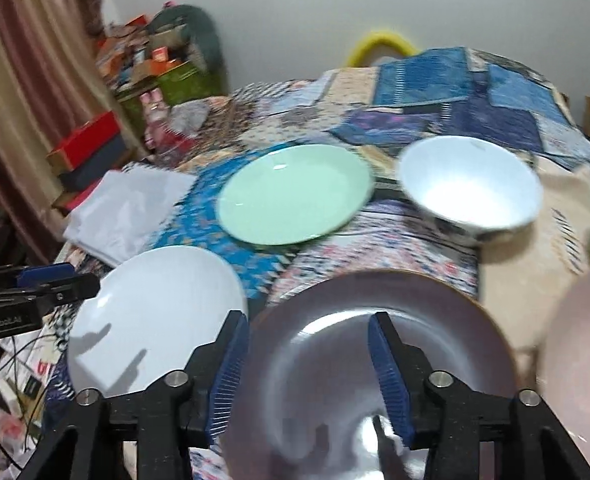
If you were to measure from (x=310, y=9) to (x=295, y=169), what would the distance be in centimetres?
136.8

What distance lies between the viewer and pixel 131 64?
1.374m

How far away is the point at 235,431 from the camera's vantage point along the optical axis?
16.2 cm

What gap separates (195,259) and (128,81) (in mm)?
1564

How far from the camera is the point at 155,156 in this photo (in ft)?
3.278

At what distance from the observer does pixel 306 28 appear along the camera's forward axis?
1.341m

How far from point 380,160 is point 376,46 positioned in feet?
4.268

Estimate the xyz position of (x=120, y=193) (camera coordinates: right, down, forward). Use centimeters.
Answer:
(-47.1, -12.6, 73.6)

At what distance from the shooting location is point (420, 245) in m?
0.252

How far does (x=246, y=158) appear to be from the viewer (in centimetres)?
42.9

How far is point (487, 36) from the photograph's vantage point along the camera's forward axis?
1029 millimetres

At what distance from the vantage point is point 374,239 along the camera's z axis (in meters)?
0.268

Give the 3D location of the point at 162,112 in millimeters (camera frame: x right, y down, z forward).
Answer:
(-467, -446, 954)

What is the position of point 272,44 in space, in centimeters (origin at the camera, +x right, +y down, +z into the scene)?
(-13.3, -106.6, 145.2)

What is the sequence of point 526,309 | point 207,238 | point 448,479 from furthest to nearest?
point 207,238 → point 526,309 → point 448,479

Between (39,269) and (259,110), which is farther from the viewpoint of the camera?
(259,110)

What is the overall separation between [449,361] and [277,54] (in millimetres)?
1728

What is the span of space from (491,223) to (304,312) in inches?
7.83

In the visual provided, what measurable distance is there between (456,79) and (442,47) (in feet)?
2.870

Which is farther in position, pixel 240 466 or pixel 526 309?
pixel 526 309

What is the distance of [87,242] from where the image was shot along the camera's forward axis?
657 millimetres

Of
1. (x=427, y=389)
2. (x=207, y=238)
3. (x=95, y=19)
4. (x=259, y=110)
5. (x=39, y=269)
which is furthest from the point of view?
(x=95, y=19)

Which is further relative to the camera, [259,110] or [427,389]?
[259,110]
